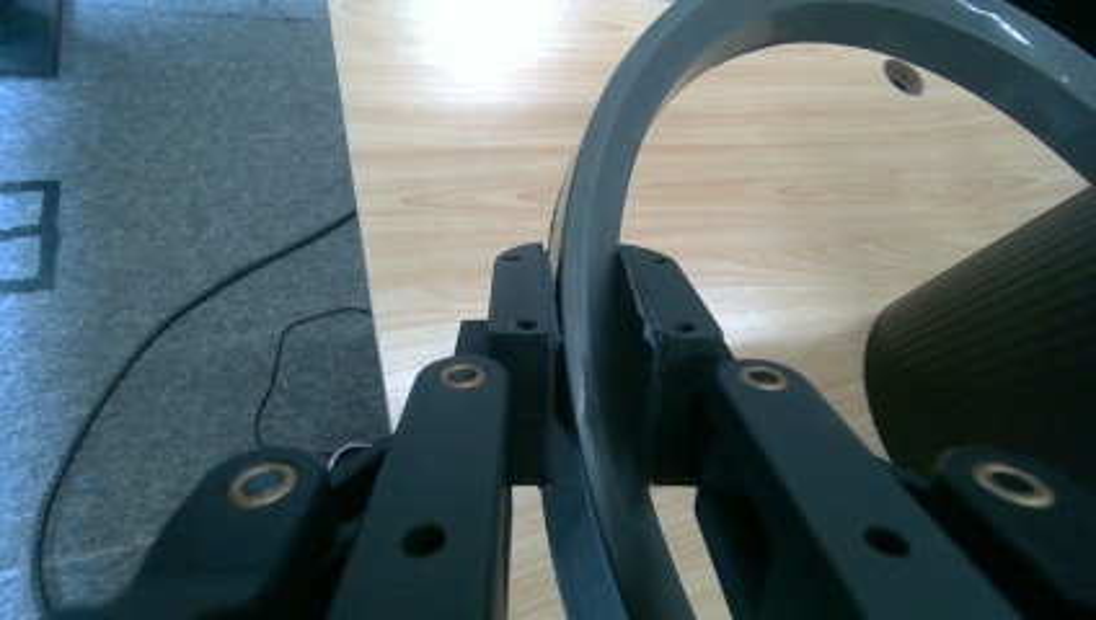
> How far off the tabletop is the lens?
30.5 centimeters.
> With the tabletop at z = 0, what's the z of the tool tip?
21.4 centimeters.
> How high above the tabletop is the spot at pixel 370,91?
0.0 centimeters.
